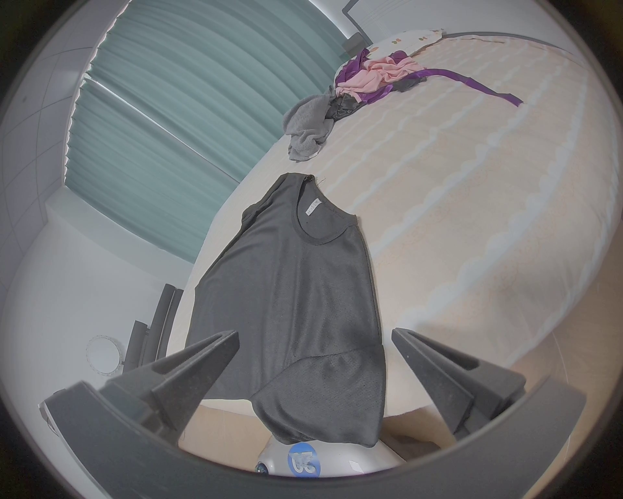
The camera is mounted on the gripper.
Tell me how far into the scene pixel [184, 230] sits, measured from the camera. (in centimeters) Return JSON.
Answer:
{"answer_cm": 194.3}
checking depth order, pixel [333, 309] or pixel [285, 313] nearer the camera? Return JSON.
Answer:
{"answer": "pixel [333, 309]"}
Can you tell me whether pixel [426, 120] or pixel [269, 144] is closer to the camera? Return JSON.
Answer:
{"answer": "pixel [426, 120]"}
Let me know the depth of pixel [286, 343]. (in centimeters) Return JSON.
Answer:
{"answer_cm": 17.8}
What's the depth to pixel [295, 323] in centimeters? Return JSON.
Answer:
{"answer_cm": 18.2}
